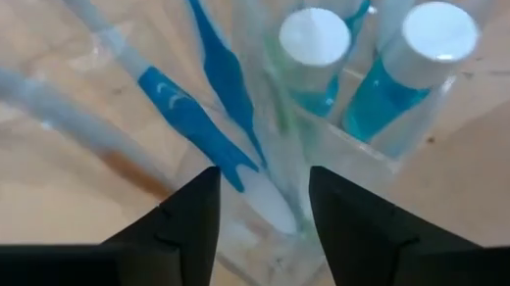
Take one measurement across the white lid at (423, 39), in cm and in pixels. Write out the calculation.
True span ≈ 2.1 cm
Edge pixels: (404, 20), (453, 69)
Span in pixels = √((453 - 404)² + (69 - 20)²) = 69 px
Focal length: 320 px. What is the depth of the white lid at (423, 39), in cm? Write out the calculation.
Distance from the camera = focal length × true span / span in pixels = 320 × 2.1 / 69 = 9.7 cm
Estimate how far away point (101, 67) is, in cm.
22.4
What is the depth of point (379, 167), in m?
0.178
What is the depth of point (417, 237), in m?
0.061
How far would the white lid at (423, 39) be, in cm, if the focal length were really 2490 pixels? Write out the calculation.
Distance from the camera = focal length × true span / span in pixels = 2490 × 2.1 / 69 = 75.8 cm
